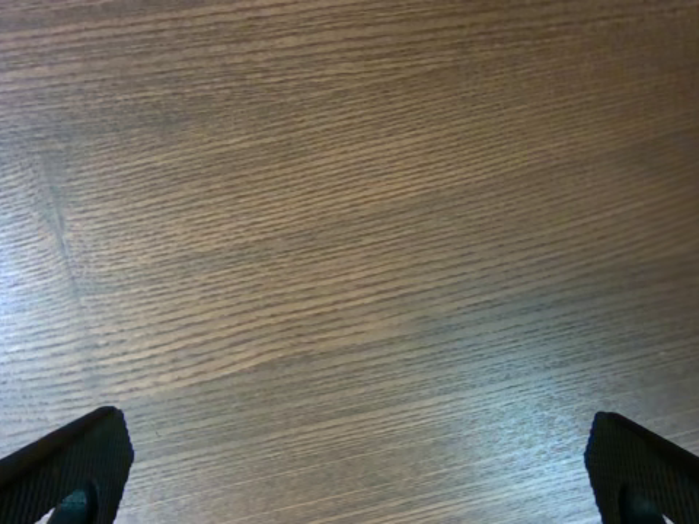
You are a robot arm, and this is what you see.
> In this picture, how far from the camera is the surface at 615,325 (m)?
0.215
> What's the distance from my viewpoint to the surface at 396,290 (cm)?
20.1
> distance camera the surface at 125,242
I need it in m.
0.187
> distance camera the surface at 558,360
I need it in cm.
21.3
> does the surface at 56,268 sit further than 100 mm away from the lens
yep
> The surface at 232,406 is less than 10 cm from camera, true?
nope
